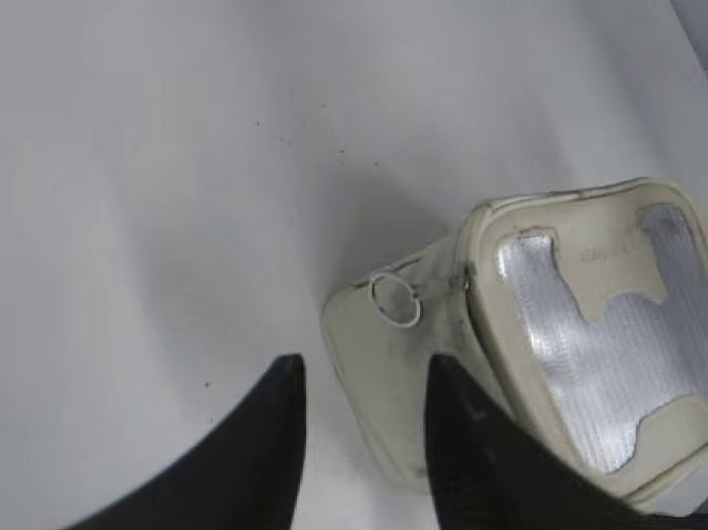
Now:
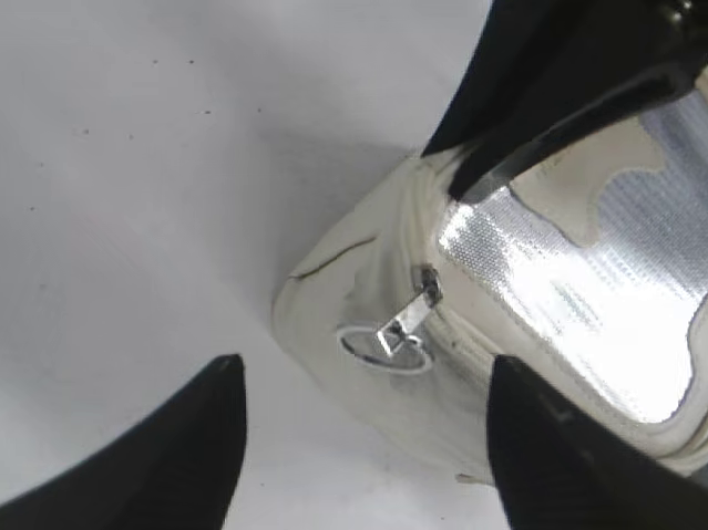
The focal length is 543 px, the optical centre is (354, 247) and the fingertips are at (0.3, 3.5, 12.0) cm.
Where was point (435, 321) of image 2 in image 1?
[460, 303]
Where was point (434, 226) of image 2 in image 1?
[488, 245]
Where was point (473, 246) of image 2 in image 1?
[517, 278]
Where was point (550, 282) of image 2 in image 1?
[555, 332]
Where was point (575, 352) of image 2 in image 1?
[559, 391]
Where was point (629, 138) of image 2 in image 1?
[646, 270]
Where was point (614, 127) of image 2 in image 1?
[638, 258]
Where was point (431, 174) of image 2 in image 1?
[490, 209]
